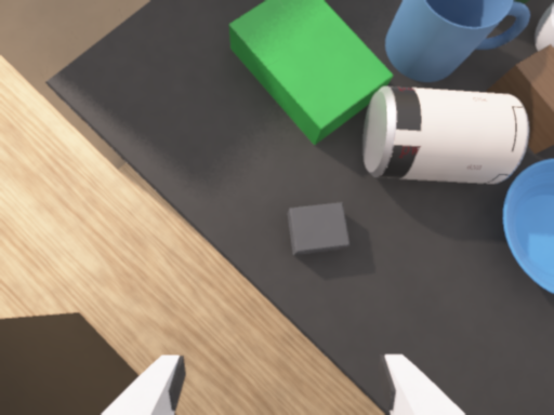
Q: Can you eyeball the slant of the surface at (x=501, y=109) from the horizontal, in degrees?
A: 13
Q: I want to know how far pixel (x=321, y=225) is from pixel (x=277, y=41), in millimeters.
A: 164
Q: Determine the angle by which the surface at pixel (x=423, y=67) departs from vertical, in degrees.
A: 2
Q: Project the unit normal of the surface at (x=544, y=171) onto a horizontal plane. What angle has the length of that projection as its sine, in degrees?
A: 47
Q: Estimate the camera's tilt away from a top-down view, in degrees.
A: 14
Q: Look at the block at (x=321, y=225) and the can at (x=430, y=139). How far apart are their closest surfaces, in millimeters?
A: 35
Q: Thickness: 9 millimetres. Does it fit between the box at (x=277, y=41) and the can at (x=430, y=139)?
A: nope
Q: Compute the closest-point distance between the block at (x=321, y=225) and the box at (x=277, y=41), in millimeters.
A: 60
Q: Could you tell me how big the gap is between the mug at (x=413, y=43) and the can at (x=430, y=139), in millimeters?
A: 35
